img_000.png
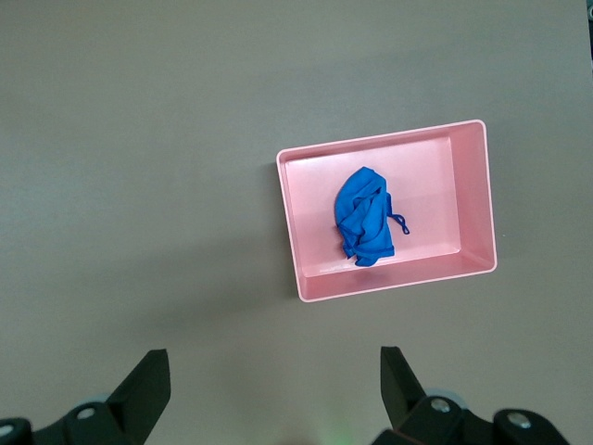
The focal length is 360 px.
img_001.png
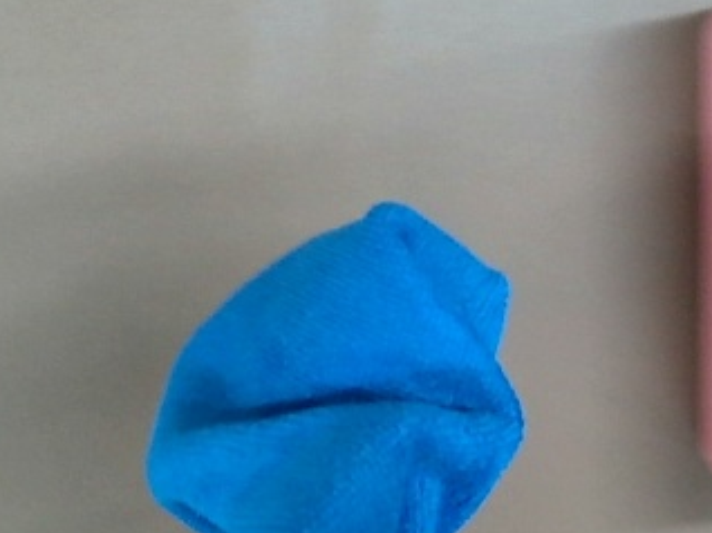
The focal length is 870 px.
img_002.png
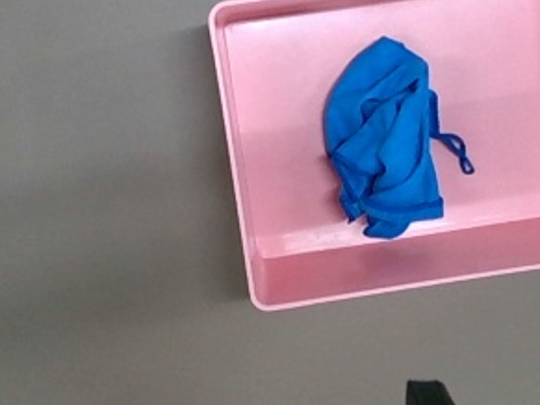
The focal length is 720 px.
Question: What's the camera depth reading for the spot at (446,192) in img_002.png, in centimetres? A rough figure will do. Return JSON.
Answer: {"answer_cm": 66}

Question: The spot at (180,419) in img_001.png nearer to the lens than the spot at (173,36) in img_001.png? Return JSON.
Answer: {"answer": true}

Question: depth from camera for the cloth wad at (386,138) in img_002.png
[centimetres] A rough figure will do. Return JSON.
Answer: {"answer_cm": 60}

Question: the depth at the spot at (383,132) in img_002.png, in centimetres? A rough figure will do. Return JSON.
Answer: {"answer_cm": 60}

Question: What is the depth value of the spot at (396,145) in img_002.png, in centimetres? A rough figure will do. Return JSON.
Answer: {"answer_cm": 60}

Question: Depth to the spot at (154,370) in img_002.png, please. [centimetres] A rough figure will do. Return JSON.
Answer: {"answer_cm": 68}

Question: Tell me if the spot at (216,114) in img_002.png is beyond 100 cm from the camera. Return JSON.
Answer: {"answer": false}

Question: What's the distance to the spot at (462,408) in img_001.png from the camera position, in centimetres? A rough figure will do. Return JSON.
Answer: {"answer_cm": 14}

